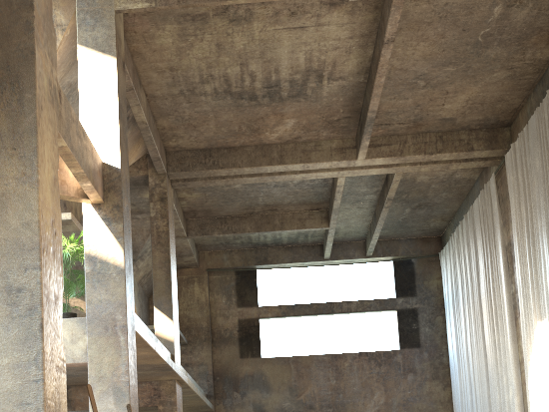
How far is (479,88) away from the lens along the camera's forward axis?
768 inches

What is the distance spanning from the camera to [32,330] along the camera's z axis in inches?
235

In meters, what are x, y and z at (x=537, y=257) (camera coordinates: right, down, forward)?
(5.56, 1.12, 18.97)

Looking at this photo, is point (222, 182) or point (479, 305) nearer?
point (222, 182)

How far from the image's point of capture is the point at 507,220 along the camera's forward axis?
21935mm

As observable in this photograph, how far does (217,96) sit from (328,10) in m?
3.69

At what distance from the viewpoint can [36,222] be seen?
6.21 metres

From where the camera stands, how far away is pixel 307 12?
634 inches

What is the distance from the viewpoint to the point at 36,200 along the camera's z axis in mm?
6262

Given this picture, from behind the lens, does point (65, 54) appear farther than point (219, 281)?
No

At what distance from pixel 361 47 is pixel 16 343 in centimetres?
1257

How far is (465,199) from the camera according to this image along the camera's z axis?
87.0 ft

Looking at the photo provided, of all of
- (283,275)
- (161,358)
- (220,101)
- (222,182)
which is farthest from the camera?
(283,275)

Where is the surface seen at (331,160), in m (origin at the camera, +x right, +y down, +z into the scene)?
(1.35, -1.04, 21.43)

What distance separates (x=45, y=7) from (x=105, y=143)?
680 centimetres

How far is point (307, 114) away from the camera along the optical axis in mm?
20111

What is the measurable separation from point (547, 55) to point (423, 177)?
671cm

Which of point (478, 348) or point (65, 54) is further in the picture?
point (478, 348)

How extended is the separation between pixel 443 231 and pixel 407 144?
897cm

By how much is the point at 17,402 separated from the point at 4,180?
5.23 ft

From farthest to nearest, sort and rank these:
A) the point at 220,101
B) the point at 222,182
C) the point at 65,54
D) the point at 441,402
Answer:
the point at 441,402 → the point at 222,182 → the point at 220,101 → the point at 65,54

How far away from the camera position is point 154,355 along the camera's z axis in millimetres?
16235

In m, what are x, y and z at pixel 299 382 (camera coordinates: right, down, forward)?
(0.88, 5.89, 29.15)
